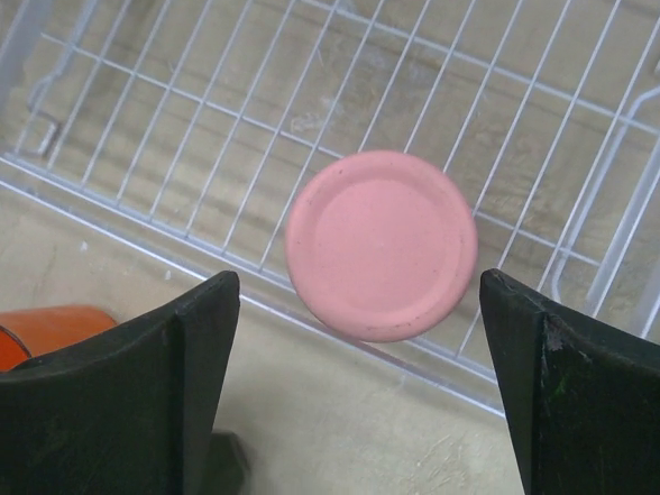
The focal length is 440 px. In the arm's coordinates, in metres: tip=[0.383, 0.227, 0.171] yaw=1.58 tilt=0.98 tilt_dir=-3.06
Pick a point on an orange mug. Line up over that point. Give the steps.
Orange mug: pixel (26, 332)
Where the gripper would land: (358, 278)
Gap right in the image ≈ -0.204 m
Gap up in the image ≈ -0.033 m
Image right, in the arm's axes = (cos(yaw), sin(yaw)) = (cos(1.58), sin(1.58)) = (-0.009, 1.000)
Image up, in the arm's axes = (-sin(yaw), cos(yaw)) = (-1.000, -0.009)
Move = gap right × image right + gap up × image up = -0.204 × (-0.009, 1.000) + (-0.033) × (-1.000, -0.009) = (0.035, -0.204) m
Goal = tip + move = (0.383, 0.227) + (0.035, -0.204) = (0.418, 0.023) m
Length of the move = √(0.035² + (-0.204)²) = 0.207 m
Lined up before the move (within 0.02 m)? 0.207 ≥ 0.02, so no
